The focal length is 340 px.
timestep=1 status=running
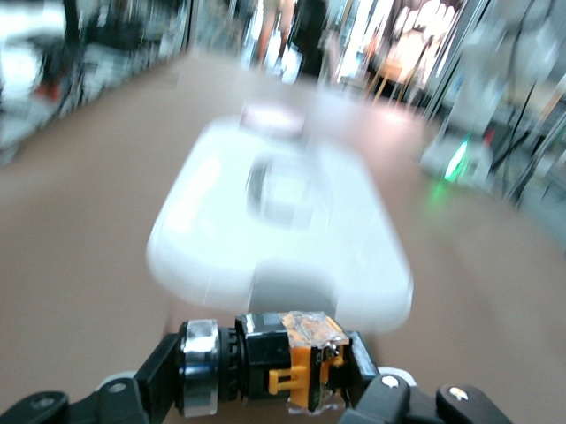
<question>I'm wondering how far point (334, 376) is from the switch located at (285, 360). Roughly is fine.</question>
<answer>22 mm</answer>
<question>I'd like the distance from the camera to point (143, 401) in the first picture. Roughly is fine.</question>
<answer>117 mm</answer>
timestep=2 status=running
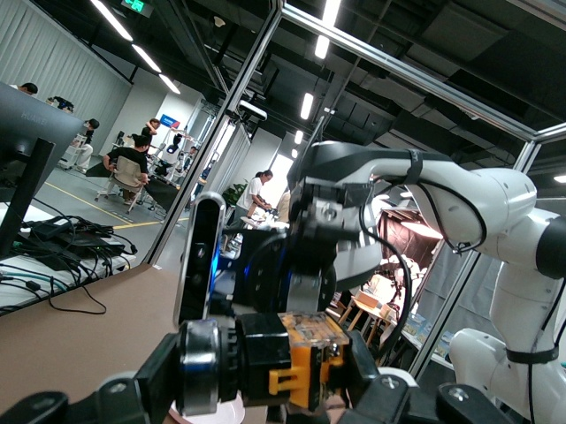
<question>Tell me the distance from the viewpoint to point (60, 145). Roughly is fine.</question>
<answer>1045 mm</answer>
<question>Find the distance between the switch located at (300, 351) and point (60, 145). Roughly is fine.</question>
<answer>1180 mm</answer>
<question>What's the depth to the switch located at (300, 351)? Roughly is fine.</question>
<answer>133 mm</answer>
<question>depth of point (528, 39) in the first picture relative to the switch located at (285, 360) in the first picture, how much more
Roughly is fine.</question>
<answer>653 mm</answer>
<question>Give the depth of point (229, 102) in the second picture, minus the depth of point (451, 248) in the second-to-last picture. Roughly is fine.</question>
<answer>625 mm</answer>
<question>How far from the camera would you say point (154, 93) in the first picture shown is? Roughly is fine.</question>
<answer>1012 mm</answer>
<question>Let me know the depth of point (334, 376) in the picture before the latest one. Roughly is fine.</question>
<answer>136 mm</answer>
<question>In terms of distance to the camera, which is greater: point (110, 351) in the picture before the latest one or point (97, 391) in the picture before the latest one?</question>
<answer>point (110, 351) in the picture before the latest one</answer>
